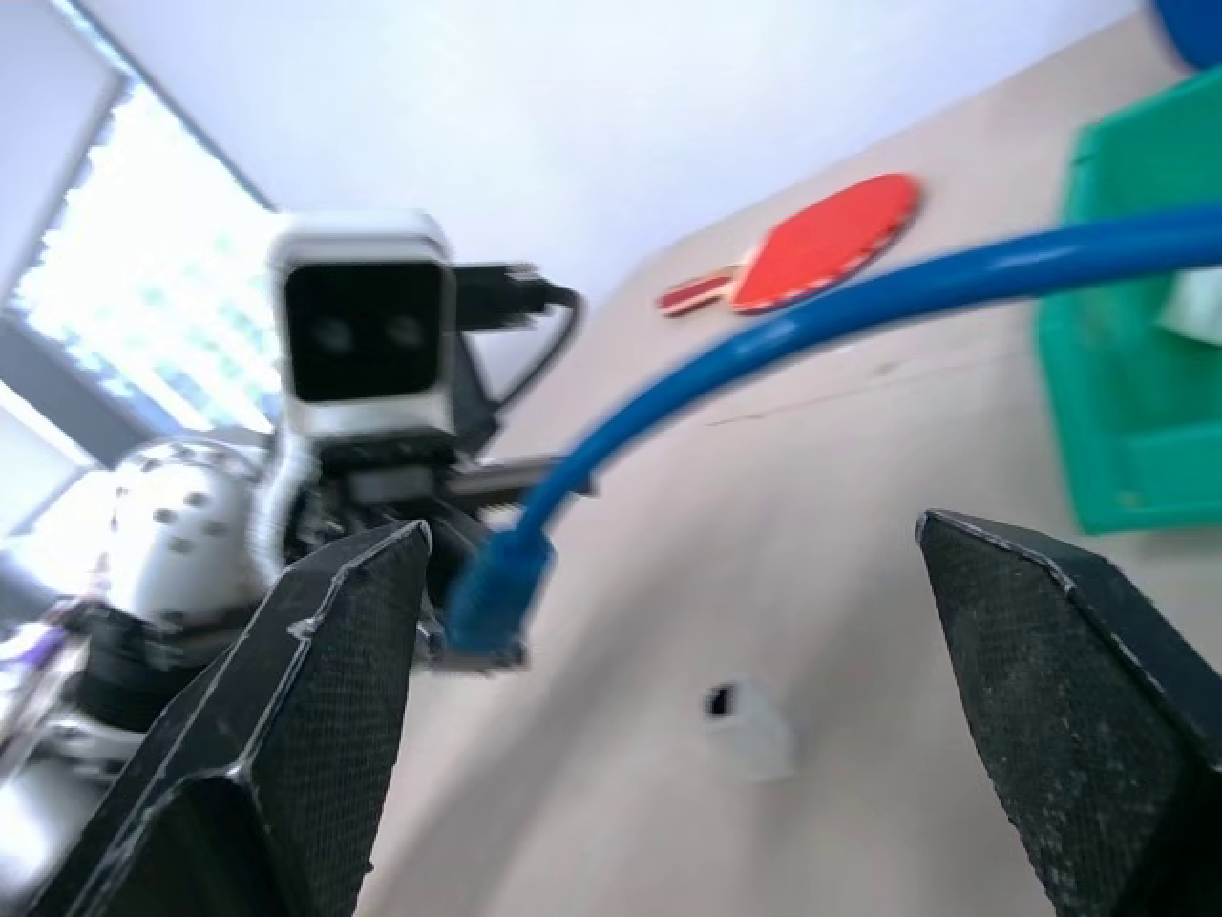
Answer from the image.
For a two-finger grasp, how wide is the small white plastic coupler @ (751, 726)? Around 22 millimeters.
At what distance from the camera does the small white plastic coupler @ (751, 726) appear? Around 237 millimeters.
